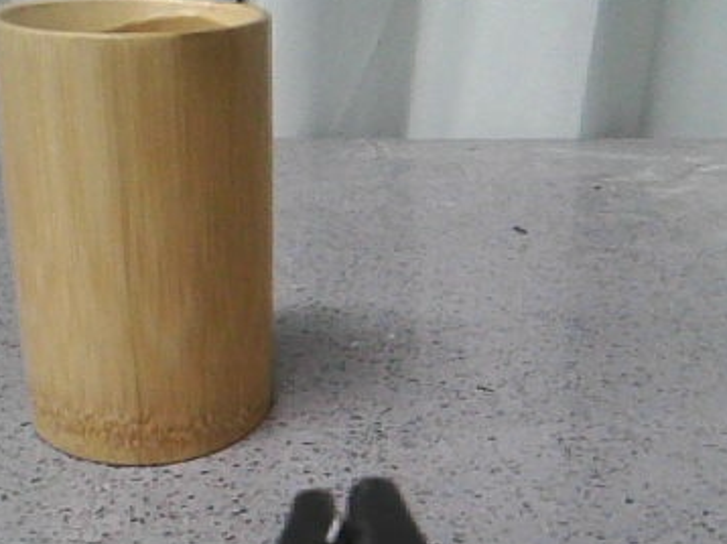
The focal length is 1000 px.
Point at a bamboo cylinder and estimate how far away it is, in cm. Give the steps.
Location: (130, 226)
Opposite edges: (8, 235), (270, 226)
Apparent span = √((270 − 8)² + (235 − 226)²) = 262 px
Actual span ≈ 7.5 cm
Depth = focal length × actual span / apparent span = 1000 × 7.5 / 262 = 28.6 cm
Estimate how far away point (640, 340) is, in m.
0.39
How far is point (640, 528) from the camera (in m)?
0.28
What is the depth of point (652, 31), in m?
0.70
